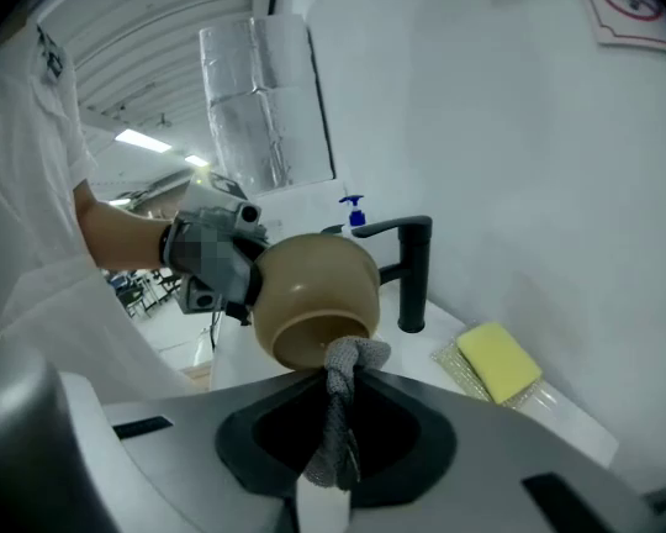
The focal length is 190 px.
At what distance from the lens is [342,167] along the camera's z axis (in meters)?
0.566

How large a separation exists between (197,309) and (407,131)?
0.417 metres

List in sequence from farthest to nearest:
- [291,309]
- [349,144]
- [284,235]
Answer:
[284,235] → [349,144] → [291,309]

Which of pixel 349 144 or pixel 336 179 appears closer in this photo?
pixel 349 144

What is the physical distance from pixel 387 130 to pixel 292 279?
0.383m

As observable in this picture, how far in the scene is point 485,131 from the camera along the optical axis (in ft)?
0.523

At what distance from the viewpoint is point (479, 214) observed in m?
0.211

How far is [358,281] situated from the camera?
11.0 cm

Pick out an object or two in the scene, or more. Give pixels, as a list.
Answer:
- grey cloth [347,359]

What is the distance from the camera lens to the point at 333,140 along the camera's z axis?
1.829ft

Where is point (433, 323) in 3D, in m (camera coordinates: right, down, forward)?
(0.170, 0.097, 0.281)

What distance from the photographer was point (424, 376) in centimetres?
21.4

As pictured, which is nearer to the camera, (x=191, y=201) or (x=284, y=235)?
(x=191, y=201)

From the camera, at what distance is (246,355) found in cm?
29.3

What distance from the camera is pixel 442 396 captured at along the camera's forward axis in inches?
2.34

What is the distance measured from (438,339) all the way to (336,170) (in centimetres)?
61.0

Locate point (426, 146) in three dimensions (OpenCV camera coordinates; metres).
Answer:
(0.151, -0.200, 0.255)

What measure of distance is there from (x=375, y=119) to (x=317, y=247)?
0.395m
